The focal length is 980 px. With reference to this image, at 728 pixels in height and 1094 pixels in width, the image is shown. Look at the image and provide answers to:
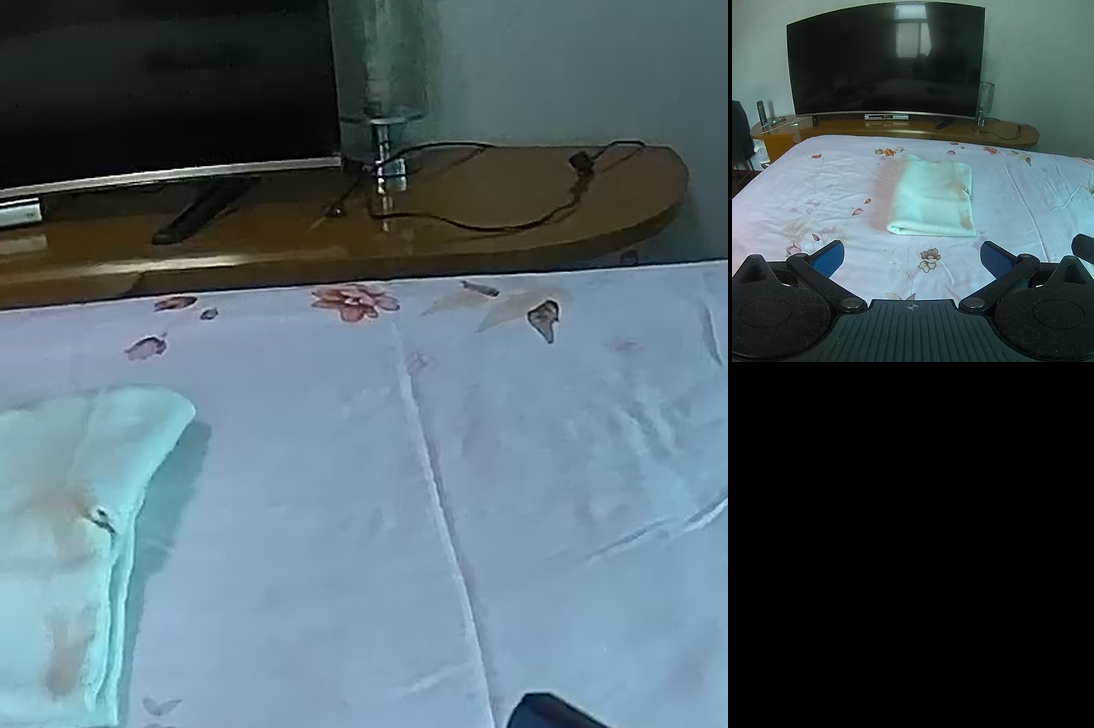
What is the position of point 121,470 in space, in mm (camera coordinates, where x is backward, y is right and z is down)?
(-510, -129, 56)

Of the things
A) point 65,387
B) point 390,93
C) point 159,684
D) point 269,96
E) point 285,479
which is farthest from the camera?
point 390,93

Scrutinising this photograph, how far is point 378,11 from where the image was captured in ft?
4.12

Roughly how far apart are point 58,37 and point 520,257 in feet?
2.01

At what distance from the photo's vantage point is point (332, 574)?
48.8 centimetres

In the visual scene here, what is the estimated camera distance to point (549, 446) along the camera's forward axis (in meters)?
0.60

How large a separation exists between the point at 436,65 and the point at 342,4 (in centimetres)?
21.4

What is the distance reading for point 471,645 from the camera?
0.44 meters

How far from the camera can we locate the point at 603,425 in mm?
619

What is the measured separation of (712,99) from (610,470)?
108.1 cm

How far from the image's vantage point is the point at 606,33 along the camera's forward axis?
140.1 cm

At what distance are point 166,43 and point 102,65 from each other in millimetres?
85

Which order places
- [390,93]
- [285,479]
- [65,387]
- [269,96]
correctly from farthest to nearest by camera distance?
[390,93] > [269,96] > [65,387] > [285,479]

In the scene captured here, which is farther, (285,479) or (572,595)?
(285,479)

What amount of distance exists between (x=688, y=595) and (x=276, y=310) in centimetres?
42.3

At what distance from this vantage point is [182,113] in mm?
1177

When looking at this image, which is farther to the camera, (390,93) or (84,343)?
(390,93)

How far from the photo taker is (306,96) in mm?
1176

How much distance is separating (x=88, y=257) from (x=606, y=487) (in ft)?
2.56

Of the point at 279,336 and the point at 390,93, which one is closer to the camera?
the point at 279,336

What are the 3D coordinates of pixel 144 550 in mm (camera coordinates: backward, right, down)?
(-506, -116, 99)

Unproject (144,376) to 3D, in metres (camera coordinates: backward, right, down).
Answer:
(-0.693, -0.157, 0.008)

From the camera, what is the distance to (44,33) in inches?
43.85
